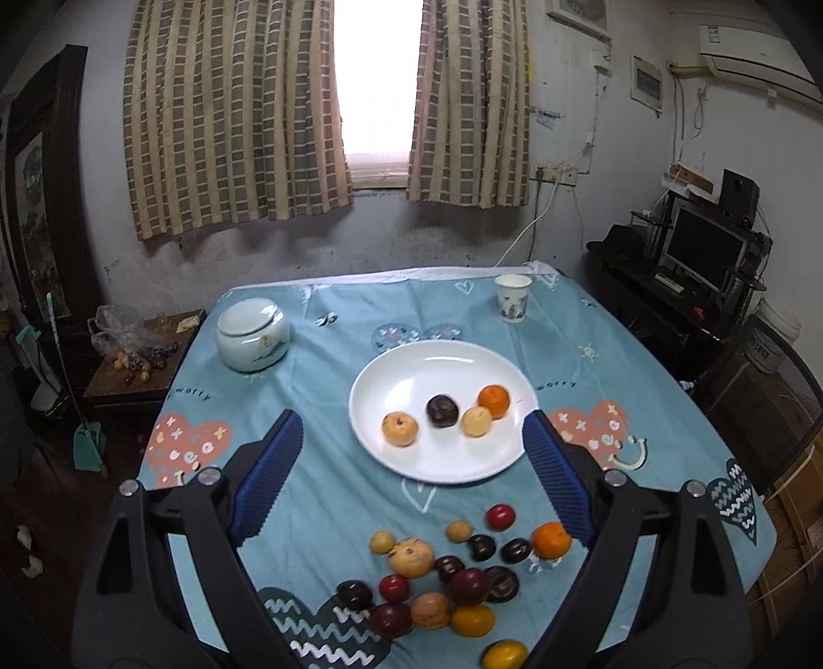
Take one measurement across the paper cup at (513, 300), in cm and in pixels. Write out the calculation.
Physical size ≈ 9.5 cm
Edges: (513, 274), (513, 322)
Size in the image = 322 − 274 = 48 px
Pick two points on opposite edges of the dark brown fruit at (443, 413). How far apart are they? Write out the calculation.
Physical size ≈ 4.4 cm
Edges: (435, 396), (450, 426)
Size in the image = √((450 − 435)² + (426 − 396)²) = 34 px
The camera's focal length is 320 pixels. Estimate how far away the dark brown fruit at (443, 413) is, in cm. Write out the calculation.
Depth = focal length × physical size / size in the image = 320 × 4.4 / 34 = 41.4 cm
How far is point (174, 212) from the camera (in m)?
0.816
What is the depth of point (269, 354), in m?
0.470
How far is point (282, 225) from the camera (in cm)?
106.1
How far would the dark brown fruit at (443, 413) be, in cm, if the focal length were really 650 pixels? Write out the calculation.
Depth = focal length × physical size / size in the image = 650 × 4.4 / 34 = 84.1 cm
